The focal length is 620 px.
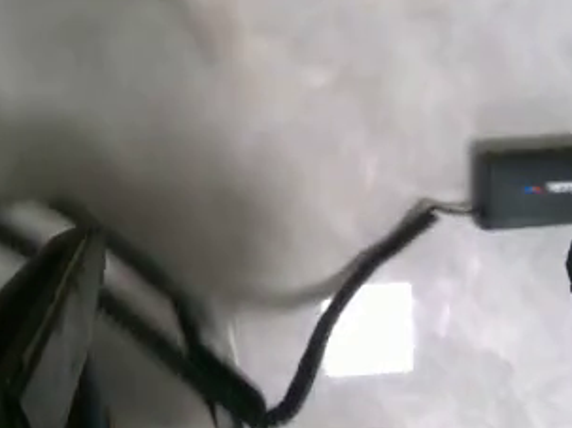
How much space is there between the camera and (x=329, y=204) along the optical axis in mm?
795

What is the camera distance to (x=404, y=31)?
0.775 meters

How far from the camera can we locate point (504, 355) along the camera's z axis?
2.691 ft

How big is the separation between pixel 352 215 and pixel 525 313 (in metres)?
0.270

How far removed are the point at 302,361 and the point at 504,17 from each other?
50.5 cm

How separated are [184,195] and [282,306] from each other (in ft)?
0.627

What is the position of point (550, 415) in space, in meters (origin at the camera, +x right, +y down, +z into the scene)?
(0.367, 0.280, 0.831)

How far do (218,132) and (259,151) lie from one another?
0.057 meters

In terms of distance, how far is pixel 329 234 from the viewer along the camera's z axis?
800 millimetres

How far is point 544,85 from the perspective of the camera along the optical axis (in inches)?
30.97

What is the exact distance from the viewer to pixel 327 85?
78.1 centimetres

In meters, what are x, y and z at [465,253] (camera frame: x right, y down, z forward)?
(0.235, 0.052, 0.804)

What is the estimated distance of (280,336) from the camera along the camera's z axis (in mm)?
811

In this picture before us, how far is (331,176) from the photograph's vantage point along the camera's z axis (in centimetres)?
79.2

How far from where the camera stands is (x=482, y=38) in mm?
780

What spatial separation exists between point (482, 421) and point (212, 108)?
1.816ft

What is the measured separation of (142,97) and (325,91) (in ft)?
0.743

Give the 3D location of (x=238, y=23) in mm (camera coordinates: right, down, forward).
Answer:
(-56, -231, 776)
